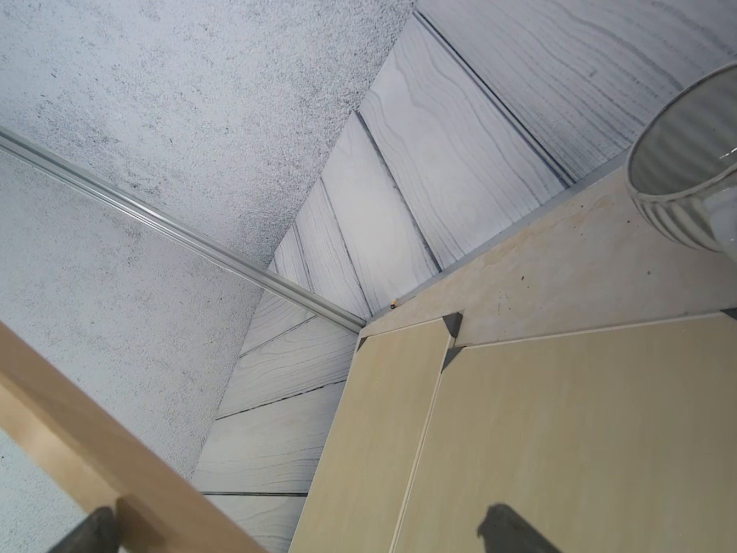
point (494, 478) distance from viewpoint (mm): 351
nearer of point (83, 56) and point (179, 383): point (83, 56)
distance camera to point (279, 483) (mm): 670
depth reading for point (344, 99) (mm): 488
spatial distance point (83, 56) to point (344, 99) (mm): 390
